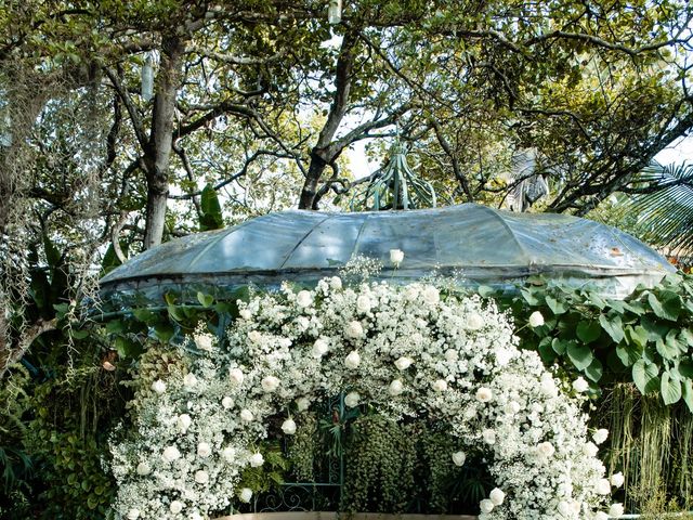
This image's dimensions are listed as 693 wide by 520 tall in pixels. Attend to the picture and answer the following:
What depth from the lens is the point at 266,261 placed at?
520 centimetres

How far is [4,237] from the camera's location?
6.03m

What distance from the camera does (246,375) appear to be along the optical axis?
457 cm

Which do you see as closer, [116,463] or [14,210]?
[116,463]

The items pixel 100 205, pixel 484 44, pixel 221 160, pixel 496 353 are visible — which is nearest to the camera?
pixel 496 353

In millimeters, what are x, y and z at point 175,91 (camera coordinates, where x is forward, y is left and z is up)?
(8125, 1703, 1681)

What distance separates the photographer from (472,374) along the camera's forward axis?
4.32 meters

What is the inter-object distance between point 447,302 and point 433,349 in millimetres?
323

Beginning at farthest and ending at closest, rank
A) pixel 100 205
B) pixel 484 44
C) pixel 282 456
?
1. pixel 484 44
2. pixel 100 205
3. pixel 282 456

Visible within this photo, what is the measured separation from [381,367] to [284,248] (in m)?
1.25

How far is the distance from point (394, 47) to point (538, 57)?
1.66m

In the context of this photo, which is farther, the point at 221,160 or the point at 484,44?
the point at 221,160

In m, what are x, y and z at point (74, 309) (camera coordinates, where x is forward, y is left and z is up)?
(6.04, 2.02, -0.37)

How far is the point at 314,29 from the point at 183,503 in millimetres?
6594

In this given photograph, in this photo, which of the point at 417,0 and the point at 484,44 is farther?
the point at 484,44

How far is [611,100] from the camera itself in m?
11.0

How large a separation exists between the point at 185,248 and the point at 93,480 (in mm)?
1684

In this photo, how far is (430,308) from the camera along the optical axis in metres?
4.39

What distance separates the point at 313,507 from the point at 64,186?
12.3 feet

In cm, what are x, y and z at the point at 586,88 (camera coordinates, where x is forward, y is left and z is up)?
(1315, -388, 277)

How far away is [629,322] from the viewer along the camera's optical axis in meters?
4.84

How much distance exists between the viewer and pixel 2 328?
6.27 metres

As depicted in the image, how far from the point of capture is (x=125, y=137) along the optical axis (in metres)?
9.54
